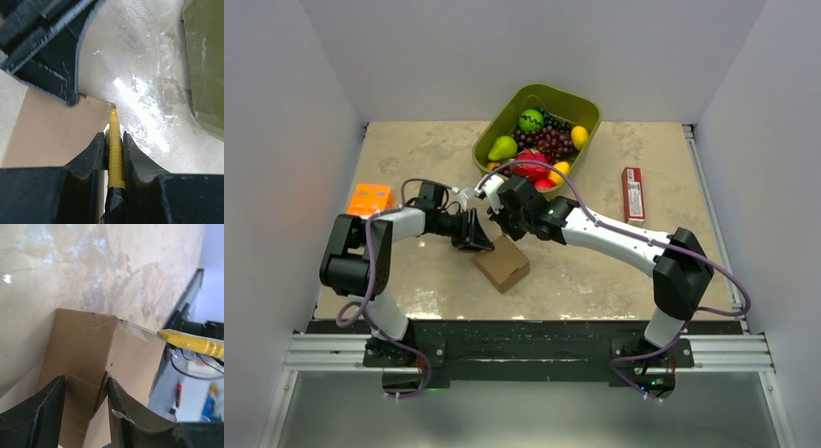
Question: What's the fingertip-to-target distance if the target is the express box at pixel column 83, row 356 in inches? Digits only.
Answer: 0.7

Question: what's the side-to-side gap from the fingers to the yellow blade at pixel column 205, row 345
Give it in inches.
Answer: right: 2.8

